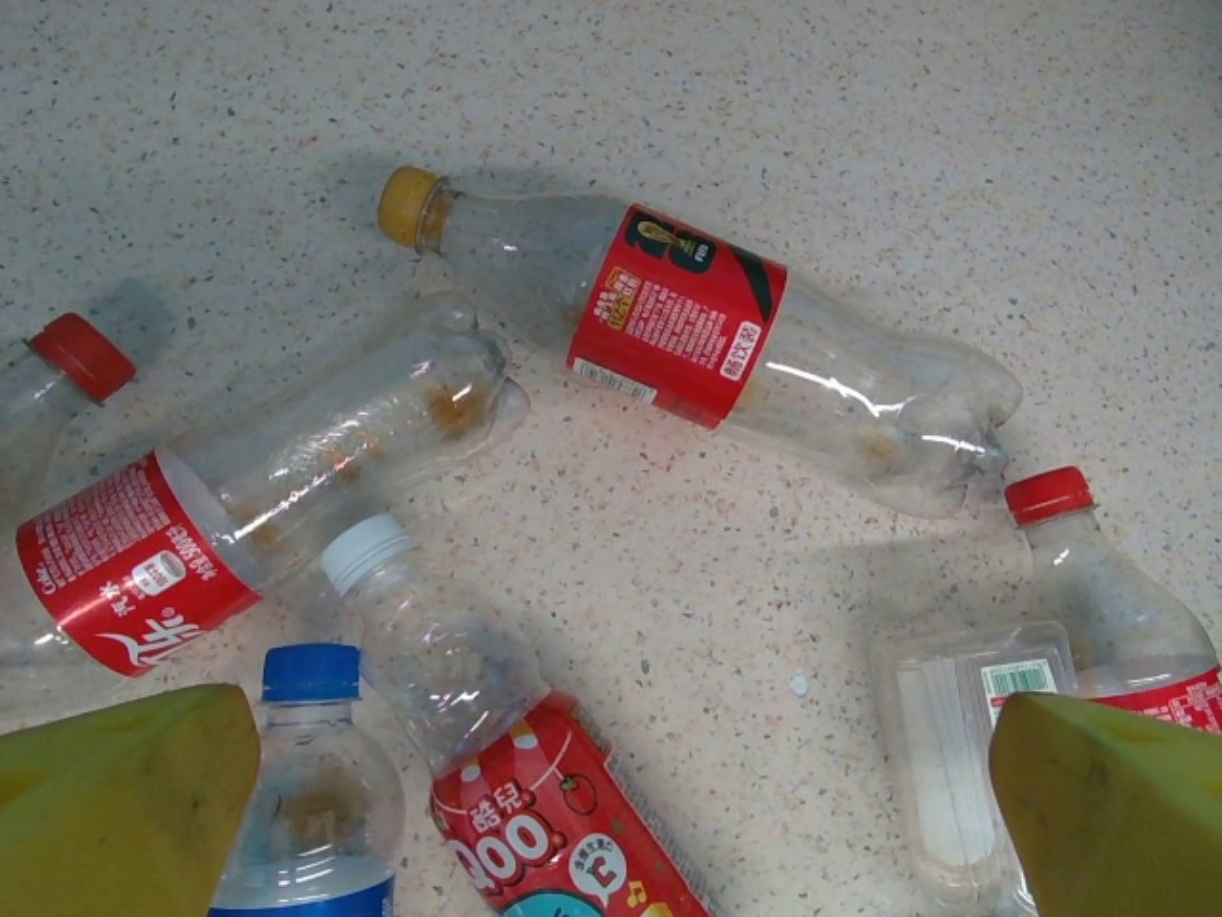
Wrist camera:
Planning a pinch grasp on the blue cap at (302, 673): how wide is it?
Answer: 18 mm
Please tell me how long the blue cap at (302, 673) is.
A. 17 mm B. 29 mm
Answer: B. 29 mm
